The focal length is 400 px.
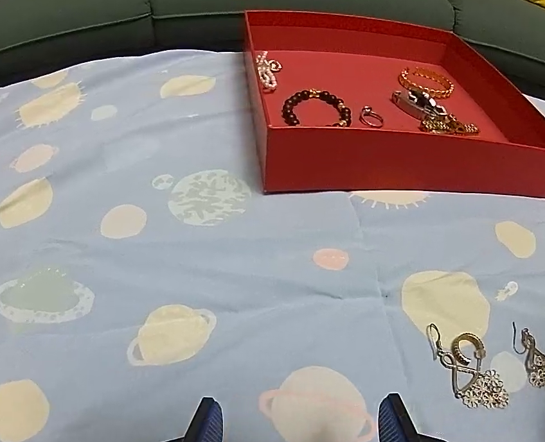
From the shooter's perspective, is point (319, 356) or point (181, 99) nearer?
point (319, 356)

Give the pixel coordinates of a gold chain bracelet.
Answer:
[427, 80]

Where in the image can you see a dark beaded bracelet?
[313, 108]

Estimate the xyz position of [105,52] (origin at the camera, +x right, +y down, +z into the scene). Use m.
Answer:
(-0.404, -0.430, 0.858)

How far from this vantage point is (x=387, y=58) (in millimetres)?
426

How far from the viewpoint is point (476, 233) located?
240 millimetres

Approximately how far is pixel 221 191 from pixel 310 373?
0.429 ft

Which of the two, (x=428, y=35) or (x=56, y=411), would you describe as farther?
(x=428, y=35)

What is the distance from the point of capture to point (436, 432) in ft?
0.497

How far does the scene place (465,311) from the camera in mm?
198

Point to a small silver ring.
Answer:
(371, 117)

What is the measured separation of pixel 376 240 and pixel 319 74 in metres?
0.218

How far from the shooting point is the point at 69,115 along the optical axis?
0.323m

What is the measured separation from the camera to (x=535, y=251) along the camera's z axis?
234 millimetres

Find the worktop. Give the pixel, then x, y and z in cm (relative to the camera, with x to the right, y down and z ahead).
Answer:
[171, 262], at (-5.6, 2.1, 21.4)

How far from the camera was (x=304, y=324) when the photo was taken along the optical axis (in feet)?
0.622

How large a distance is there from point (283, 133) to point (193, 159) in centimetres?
8.4

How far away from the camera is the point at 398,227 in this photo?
0.782 ft

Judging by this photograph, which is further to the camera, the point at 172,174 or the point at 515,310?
the point at 172,174

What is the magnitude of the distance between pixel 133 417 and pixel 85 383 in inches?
1.21

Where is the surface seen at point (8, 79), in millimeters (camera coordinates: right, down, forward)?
(-700, -421, 852)
